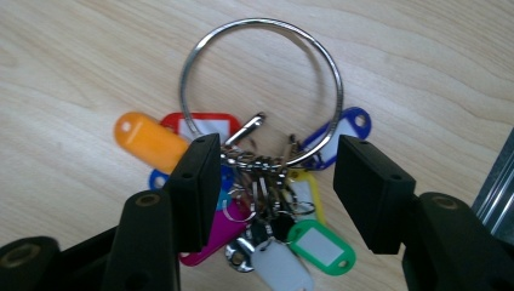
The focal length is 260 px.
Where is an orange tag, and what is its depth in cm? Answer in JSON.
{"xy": [144, 138], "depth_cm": 14.5}
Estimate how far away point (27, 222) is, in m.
0.15
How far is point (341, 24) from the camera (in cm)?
15.5
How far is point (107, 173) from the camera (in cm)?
15.2
